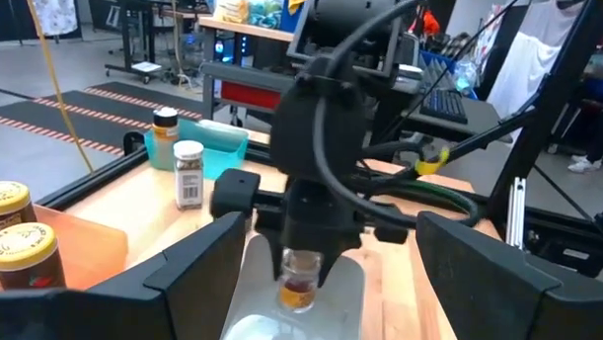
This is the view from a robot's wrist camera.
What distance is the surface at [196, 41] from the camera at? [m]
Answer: 4.262 m
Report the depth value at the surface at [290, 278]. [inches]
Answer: 12.3 in
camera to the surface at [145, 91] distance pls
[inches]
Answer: 143.3 in
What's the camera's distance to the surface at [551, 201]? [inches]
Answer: 109.6 in
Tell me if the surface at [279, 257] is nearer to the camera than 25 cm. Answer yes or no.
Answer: no
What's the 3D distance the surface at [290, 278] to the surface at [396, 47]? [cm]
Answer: 22.5 cm
